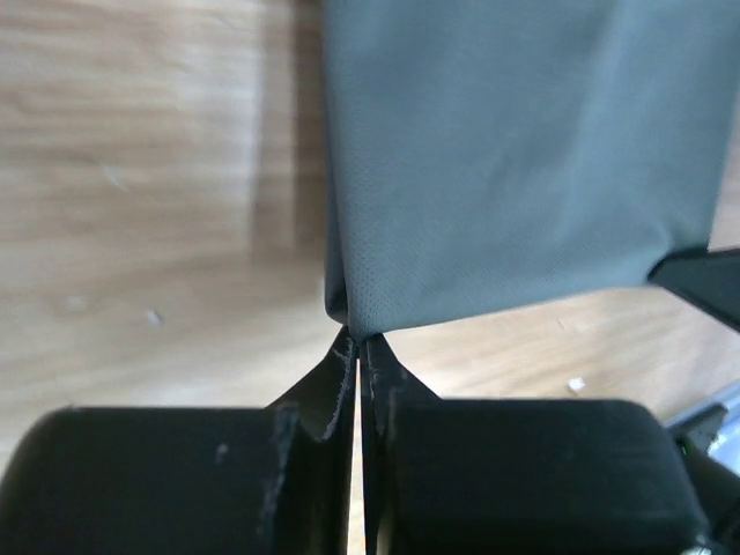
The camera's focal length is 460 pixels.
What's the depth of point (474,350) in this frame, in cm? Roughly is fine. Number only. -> 22
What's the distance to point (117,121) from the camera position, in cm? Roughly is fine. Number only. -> 11
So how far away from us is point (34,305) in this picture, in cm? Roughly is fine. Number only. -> 12
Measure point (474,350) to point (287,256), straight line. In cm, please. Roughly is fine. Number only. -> 11
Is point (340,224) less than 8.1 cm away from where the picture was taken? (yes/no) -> no
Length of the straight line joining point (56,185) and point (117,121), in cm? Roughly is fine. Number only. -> 2
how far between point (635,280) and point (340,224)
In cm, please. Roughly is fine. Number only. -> 17
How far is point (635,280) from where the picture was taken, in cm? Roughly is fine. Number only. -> 23
